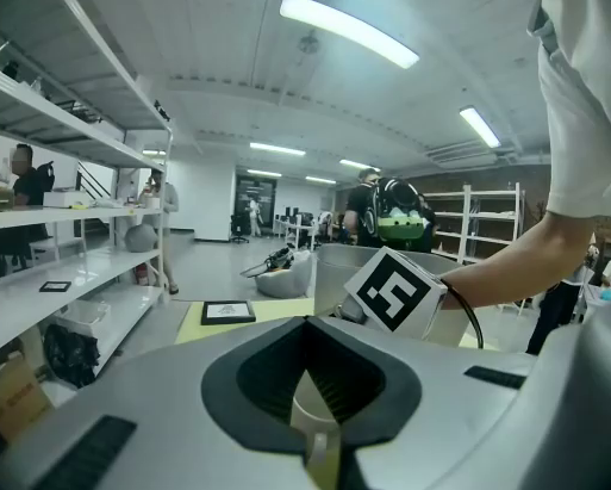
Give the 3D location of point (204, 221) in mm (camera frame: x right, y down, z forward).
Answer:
(-3152, -691, 5144)

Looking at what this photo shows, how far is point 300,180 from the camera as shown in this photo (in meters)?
5.60

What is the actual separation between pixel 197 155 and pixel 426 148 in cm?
630.7

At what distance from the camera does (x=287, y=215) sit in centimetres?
563.8

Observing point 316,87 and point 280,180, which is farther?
point 280,180

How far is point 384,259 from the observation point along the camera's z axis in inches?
6.70

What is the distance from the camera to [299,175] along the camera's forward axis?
17.698 ft

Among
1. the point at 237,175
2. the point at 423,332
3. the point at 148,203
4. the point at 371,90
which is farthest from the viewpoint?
the point at 237,175

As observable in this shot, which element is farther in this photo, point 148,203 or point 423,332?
point 148,203

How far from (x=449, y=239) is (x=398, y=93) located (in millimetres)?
3241

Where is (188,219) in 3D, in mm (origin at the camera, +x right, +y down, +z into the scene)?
(-3616, -708, 4977)

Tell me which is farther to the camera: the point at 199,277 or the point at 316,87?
the point at 199,277

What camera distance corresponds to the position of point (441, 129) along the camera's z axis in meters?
2.42

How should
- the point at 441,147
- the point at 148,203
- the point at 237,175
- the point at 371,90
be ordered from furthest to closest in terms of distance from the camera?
1. the point at 237,175
2. the point at 441,147
3. the point at 371,90
4. the point at 148,203

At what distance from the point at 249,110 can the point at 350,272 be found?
361.2 centimetres

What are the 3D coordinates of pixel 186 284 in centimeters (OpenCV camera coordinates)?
(-170.4, 60.0, 232.5)

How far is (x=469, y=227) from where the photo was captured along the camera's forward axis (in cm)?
306.1

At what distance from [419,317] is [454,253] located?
4.49 meters

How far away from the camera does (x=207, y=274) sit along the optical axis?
2.80 metres

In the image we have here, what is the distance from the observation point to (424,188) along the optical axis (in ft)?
13.60

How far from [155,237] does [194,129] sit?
132.30 inches

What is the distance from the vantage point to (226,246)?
4905 mm

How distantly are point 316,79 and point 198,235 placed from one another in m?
5.23
